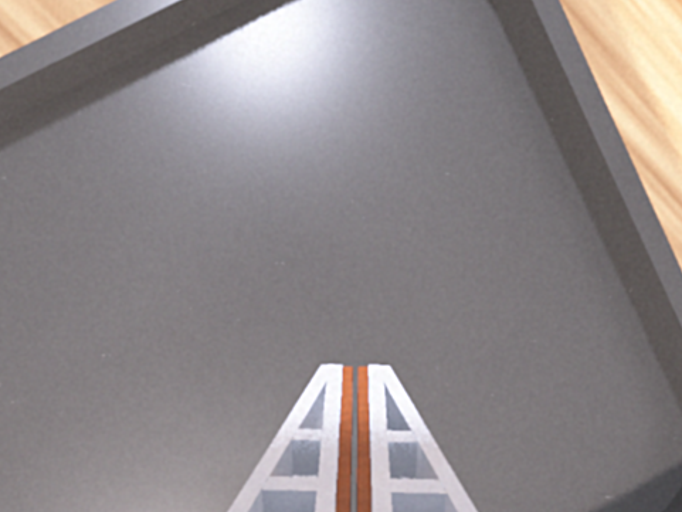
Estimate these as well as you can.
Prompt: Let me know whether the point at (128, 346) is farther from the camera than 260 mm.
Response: no

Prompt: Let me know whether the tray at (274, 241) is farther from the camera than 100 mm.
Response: yes

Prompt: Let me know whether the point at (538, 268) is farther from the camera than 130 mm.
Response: yes

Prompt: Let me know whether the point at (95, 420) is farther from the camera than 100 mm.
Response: yes

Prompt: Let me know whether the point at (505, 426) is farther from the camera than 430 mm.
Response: no

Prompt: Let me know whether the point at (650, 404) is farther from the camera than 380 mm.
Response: no

